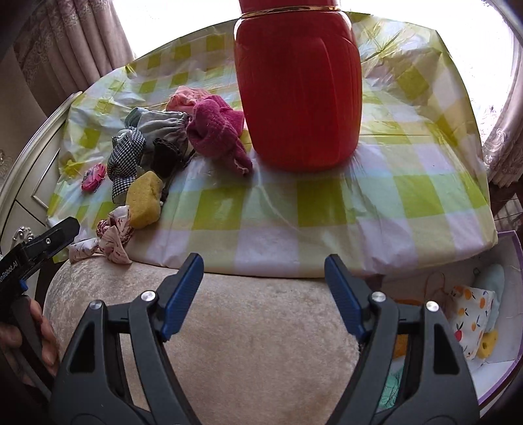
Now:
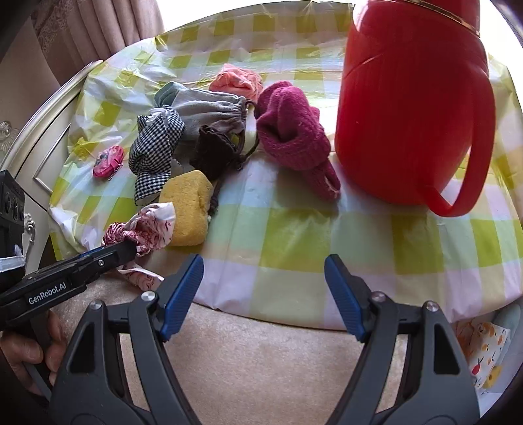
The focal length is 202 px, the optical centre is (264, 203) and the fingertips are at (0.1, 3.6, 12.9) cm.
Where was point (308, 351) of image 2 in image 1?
[230, 296]
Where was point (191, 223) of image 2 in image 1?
[146, 204]
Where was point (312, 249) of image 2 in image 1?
[231, 214]
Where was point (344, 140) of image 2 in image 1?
[249, 130]
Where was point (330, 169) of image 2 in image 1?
[238, 153]
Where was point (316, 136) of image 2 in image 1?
[221, 131]
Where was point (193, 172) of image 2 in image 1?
[147, 172]
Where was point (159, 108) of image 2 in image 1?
[126, 129]
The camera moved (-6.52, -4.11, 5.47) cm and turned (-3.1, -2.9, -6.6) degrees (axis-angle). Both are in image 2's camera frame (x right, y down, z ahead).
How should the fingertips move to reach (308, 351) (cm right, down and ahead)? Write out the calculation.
Same point in image 1: (230, 296)
Lens distortion: too large to triangulate
Estimated depth ≈ 11.1 cm
Right of the camera ≈ 3.1 cm
Down from the camera ≈ 10.4 cm
From the fingertips = (right, down, depth) - fingertips = (3.1, 10.4, 11.1) - (0.1, 3.6, 12.9) = (3.0, 6.8, -1.8) cm
If I closed now, would that point be between the fingertips? no
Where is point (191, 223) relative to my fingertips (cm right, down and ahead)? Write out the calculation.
Same point in image 1: (146, 204)
Lens distortion: too large to triangulate
Estimated depth ≈ 15.3 cm
Right of the camera ≈ -5.8 cm
Down from the camera ≈ 1.5 cm
From the fingertips = (right, down, depth) - fingertips = (-5.8, 1.5, 15.3) - (0.1, 3.6, 12.9) = (-5.9, -2.1, 2.4) cm
If I closed now, would that point be between the fingertips? no
